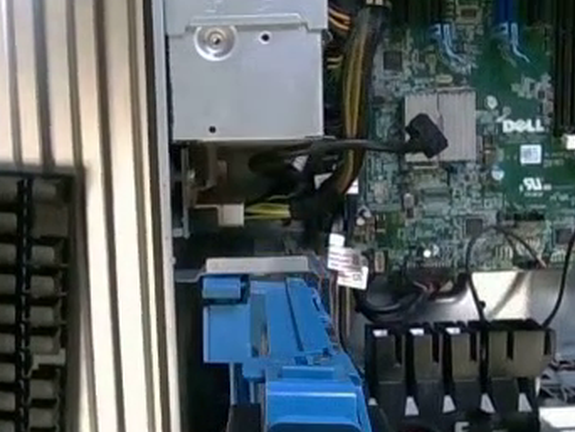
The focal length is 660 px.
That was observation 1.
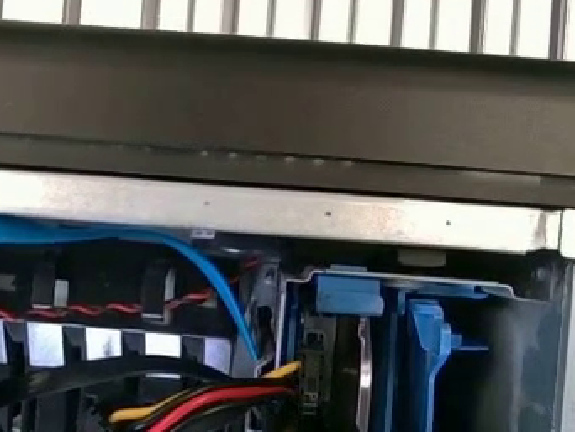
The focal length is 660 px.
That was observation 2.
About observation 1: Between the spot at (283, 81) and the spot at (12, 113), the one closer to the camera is the spot at (283, 81).
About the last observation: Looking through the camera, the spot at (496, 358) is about 209 millimeters away.
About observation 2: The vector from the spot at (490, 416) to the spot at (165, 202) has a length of 129 millimeters.
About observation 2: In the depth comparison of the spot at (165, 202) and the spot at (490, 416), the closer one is the spot at (165, 202).
